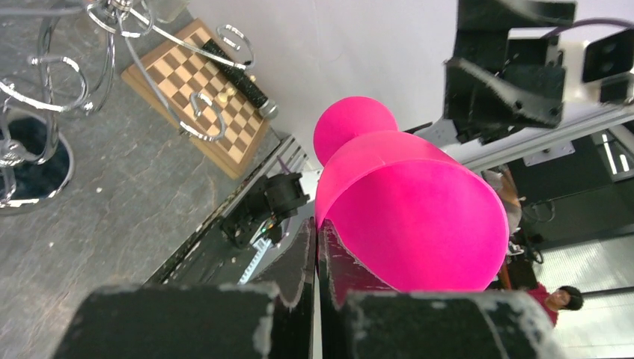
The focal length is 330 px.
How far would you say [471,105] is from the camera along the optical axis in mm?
304

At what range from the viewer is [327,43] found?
788 millimetres

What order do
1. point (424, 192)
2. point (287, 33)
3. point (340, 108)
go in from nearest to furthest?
point (424, 192) < point (340, 108) < point (287, 33)

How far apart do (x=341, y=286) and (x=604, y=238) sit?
172.30 inches

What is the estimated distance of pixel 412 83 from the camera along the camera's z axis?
78.2cm

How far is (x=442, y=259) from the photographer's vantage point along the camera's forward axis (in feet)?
0.52

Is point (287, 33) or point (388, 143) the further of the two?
point (287, 33)

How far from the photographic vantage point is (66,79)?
1.676 ft

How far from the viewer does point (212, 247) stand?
2.009ft

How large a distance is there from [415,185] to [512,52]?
23.7 centimetres

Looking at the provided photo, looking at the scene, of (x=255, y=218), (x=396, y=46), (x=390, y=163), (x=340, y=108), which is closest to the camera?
(x=390, y=163)

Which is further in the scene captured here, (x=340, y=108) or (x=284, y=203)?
(x=284, y=203)

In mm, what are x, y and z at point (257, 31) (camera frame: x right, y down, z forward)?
(-149, -377, 823)

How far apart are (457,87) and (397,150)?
199mm

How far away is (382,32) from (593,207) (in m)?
3.89

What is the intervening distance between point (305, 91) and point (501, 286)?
3127 millimetres

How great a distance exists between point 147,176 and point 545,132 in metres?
0.87

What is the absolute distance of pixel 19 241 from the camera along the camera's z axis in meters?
0.40

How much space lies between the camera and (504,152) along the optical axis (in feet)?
2.68

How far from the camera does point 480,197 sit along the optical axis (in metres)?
0.15

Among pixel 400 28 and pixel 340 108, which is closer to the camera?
pixel 340 108

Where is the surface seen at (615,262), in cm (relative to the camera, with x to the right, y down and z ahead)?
(298.0, 83.3, 315.3)

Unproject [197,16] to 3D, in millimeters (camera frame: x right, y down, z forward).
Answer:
(-303, -415, 823)
